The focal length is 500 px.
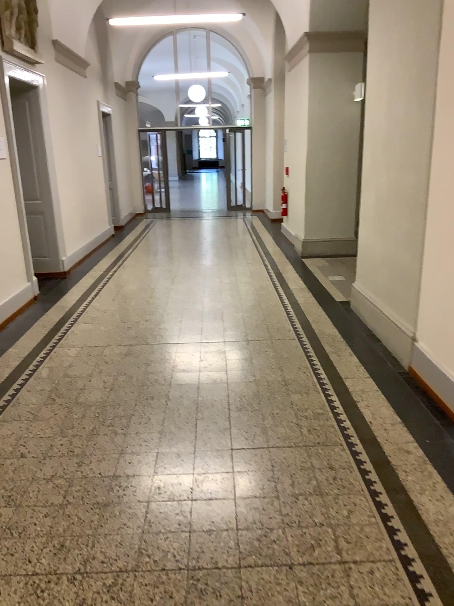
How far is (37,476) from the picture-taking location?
99.9 inches

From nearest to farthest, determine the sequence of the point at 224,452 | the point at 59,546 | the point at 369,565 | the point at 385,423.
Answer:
the point at 369,565
the point at 59,546
the point at 224,452
the point at 385,423

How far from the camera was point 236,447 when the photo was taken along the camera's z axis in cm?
275

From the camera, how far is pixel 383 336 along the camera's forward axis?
4.12m

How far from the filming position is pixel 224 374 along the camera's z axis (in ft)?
12.0

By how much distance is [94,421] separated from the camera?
3045 mm

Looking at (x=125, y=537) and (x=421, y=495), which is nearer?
(x=125, y=537)

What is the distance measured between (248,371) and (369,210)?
74.4 inches

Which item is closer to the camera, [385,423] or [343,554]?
[343,554]

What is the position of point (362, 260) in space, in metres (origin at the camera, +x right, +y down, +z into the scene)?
(1.26, -0.33, 4.70)

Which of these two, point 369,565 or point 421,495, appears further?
point 421,495

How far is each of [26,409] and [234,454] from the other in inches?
55.7

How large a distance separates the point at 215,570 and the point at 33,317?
3586 millimetres

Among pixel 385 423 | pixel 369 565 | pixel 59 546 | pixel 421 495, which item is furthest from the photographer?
pixel 385 423

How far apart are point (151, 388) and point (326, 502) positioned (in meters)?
1.54

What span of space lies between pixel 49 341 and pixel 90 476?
2063mm

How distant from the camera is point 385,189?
4.07m

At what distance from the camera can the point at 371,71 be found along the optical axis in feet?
13.5

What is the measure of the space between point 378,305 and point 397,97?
1654 millimetres

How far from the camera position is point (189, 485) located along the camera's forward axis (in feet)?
8.01

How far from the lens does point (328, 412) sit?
10.1 ft

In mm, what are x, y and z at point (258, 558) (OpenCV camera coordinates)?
(125, 1035, 1994)

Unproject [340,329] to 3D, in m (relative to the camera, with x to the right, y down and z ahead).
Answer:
(1.00, 0.28, 4.39)
